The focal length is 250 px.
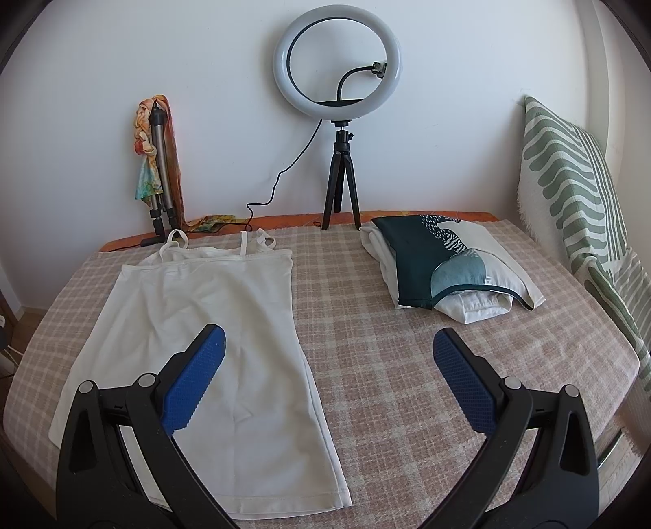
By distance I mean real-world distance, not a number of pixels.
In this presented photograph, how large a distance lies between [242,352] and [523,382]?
0.34 m

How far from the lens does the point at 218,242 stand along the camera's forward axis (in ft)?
1.60

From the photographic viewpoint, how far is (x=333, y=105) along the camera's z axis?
0.42 m

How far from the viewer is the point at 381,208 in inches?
24.83

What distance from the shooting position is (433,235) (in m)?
0.40

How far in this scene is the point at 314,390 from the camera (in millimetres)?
219

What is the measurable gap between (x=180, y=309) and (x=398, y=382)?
0.987 ft

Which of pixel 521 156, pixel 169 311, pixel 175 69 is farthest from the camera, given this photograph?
pixel 521 156

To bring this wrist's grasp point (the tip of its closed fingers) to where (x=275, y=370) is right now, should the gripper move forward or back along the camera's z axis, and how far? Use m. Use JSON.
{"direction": "forward", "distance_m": 0.111}

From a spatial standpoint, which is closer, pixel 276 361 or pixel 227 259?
pixel 276 361

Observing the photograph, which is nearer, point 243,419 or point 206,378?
point 206,378

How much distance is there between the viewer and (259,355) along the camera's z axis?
256 millimetres

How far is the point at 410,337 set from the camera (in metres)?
0.28

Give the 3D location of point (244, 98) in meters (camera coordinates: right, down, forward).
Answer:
(-0.178, -0.344, 0.439)

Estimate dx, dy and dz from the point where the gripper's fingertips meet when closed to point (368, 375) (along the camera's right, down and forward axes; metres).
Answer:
(0.043, 0.088, 0.113)

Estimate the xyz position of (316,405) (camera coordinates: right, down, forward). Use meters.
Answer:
(-0.010, 0.137, 0.205)

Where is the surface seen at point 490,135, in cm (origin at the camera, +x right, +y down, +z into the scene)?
(46.2, -34.6, 53.6)

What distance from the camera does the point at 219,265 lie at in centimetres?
39.1

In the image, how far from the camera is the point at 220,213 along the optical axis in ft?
1.89

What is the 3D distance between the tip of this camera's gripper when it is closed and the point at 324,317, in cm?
19.2

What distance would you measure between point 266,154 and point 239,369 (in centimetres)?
45.1

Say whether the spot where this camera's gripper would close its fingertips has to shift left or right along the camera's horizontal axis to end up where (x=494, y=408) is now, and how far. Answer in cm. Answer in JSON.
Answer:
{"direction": "right", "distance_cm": 5.0}

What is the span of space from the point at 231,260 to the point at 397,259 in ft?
0.88

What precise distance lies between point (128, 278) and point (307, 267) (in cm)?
35.0

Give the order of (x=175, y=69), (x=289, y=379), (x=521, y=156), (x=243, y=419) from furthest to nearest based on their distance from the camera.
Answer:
1. (x=521, y=156)
2. (x=175, y=69)
3. (x=289, y=379)
4. (x=243, y=419)

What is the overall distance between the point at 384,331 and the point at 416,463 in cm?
16.7

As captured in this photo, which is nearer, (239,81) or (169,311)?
(169,311)
